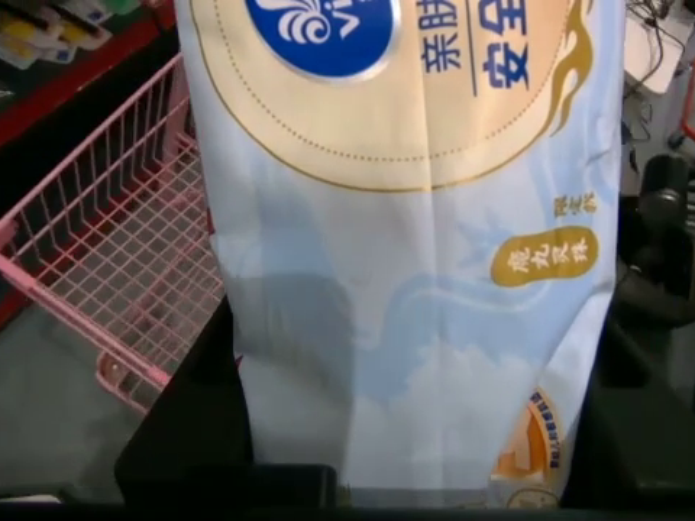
**Question:** Quick one: the point at (91, 387) nearer the lens than the point at (36, 44)? Reply YES or NO.
**Answer:** NO.

**Question:** Quick one: the point at (94, 485) nearer the lens than the point at (122, 249)? Reply YES or NO.
**Answer:** YES.

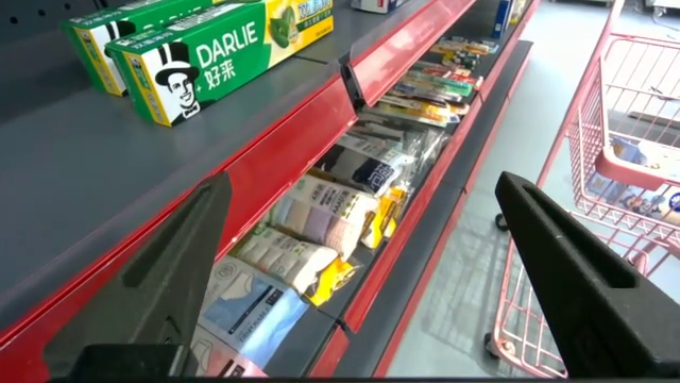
**Question:** Quick one: the point at (405, 352) nearer the lens than the point at (71, 351)? Reply YES or NO.
**Answer:** NO.

**Question:** Quick one: the point at (104, 198) nearer the lens than the point at (455, 112)? Reply YES or NO.
**Answer:** YES.

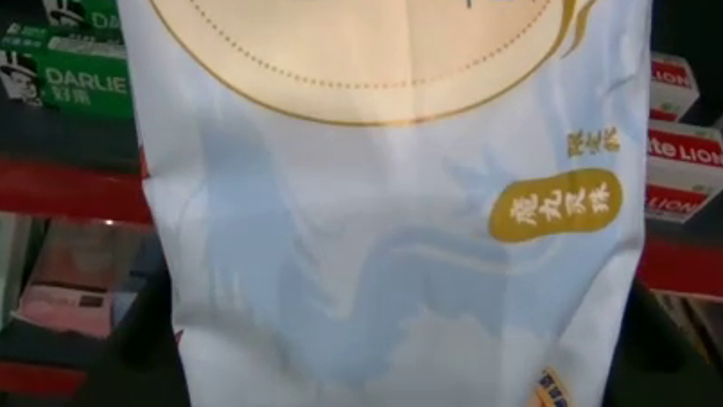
**Question:** Quick one: the point at (87, 280) nearer the lens than the point at (74, 74)? Reply YES or NO.
**Answer:** NO.

**Question:** Quick one: the point at (42, 275) nearer the lens than the point at (13, 196)? Reply YES or NO.
**Answer:** NO.

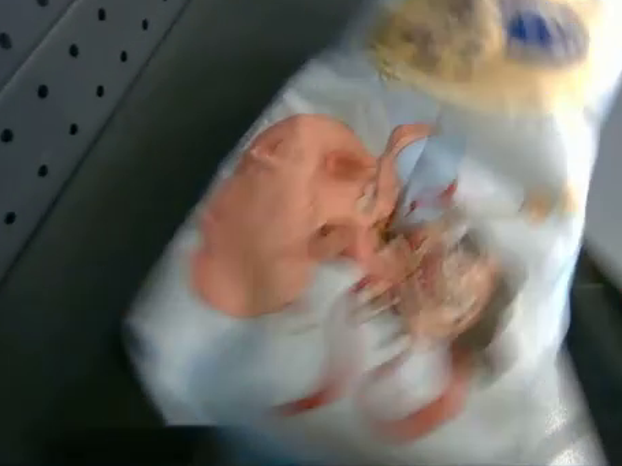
**Question:** Quick one: the point at (2, 114) nearer the lens than the point at (328, 246)? Reply YES or NO.
**Answer:** NO.

**Question:** Quick one: the point at (110, 159) nearer the lens than the point at (224, 279)? Reply YES or NO.
**Answer:** NO.

